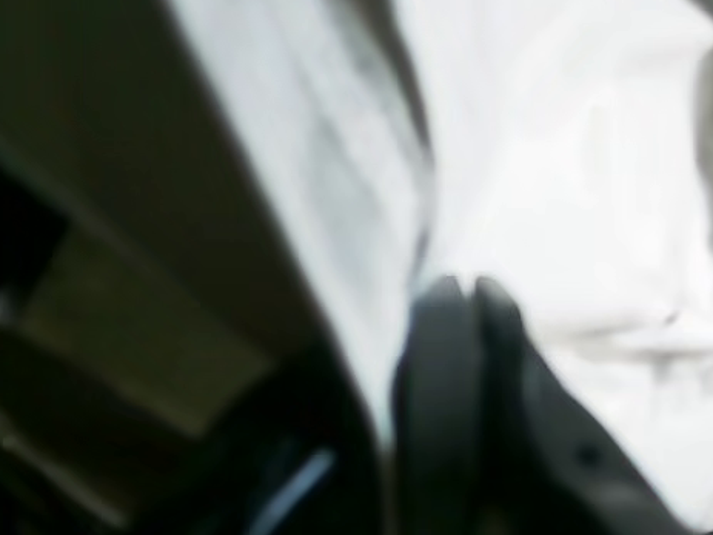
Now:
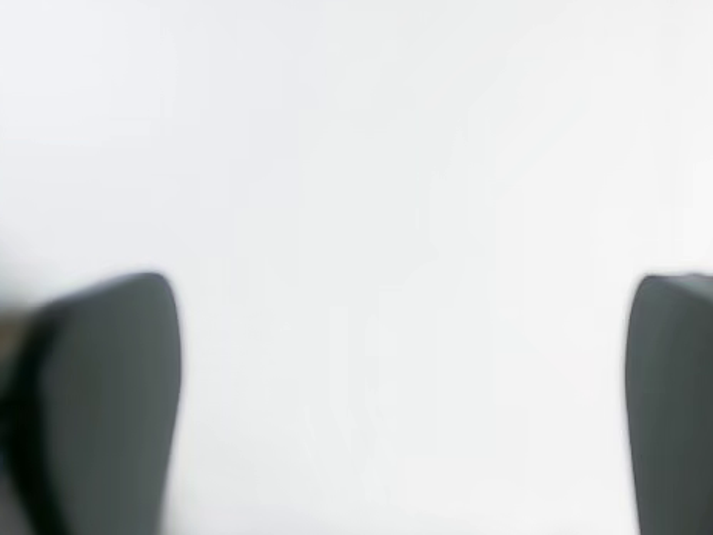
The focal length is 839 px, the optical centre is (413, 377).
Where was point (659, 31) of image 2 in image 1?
out of view
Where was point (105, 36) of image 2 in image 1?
out of view
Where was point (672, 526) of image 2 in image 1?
on the gripper
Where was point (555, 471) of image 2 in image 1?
out of view
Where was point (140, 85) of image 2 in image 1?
out of view
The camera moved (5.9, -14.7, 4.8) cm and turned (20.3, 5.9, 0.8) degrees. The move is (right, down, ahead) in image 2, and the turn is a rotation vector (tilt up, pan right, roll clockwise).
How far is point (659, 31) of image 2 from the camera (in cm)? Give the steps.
Match in image 1: out of view, so can't triangulate
Depth ≈ 34.5 cm
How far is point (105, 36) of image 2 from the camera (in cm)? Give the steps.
Match in image 1: out of view, so can't triangulate
Depth ≈ 13.4 cm
